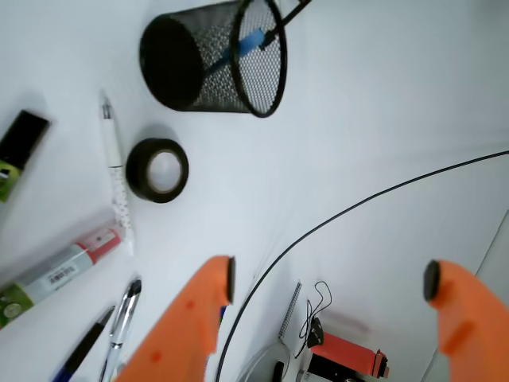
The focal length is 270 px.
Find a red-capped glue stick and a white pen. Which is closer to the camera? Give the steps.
Red-capped glue stick: at (60, 268), depth ≈ 19.2 cm
White pen: at (116, 171), depth ≈ 22.6 cm
Compare the depths: 19.2 < 22.6
Closer to the camera: red-capped glue stick
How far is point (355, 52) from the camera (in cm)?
51.3
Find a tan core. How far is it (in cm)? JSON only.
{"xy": [157, 169], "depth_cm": 25.4}
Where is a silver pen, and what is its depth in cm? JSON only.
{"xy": [122, 314], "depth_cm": 25.9}
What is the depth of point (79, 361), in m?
0.227
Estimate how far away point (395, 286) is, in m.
0.831
